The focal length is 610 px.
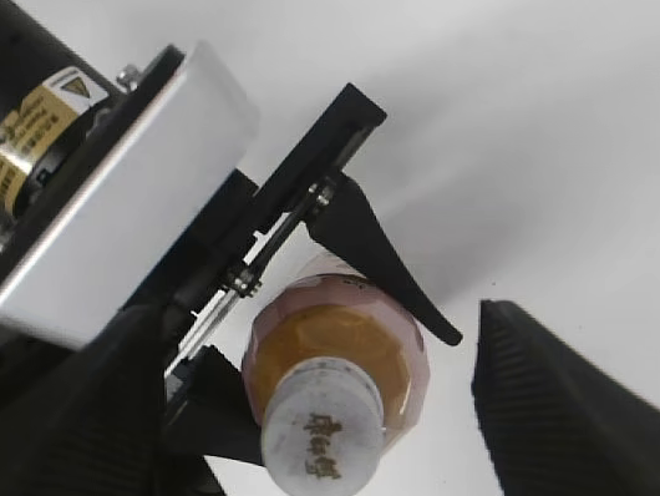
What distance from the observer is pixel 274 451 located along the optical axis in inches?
6.09

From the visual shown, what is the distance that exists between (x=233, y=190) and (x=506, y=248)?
21.1 cm

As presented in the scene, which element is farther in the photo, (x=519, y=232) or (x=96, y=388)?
(x=519, y=232)

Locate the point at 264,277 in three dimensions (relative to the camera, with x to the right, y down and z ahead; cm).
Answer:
(-4.0, 1.8, 37.6)

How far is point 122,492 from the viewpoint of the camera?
0.100 m

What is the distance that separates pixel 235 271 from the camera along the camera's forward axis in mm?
197

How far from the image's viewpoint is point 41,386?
0.089 m

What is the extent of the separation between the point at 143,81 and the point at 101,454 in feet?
0.253

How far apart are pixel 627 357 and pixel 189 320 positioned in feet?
0.876

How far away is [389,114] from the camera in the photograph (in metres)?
0.362

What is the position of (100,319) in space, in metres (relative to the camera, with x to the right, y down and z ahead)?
(-0.052, 0.016, 0.139)

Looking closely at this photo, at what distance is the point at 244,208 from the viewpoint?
0.200m

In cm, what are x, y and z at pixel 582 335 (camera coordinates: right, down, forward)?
(14.7, 5.1, 36.0)

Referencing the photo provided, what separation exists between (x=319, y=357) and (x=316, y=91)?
0.226m

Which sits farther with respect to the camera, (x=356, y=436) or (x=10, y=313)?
(x=356, y=436)

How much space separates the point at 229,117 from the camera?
13.5cm

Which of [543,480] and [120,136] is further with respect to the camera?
[120,136]

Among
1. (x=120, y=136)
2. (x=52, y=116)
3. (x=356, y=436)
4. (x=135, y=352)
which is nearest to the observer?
(x=135, y=352)

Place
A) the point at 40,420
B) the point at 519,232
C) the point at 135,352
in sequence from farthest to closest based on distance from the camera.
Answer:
the point at 519,232 > the point at 135,352 > the point at 40,420

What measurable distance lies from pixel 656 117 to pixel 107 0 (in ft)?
1.093

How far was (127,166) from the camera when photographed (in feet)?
0.424

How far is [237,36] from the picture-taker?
14.44 inches
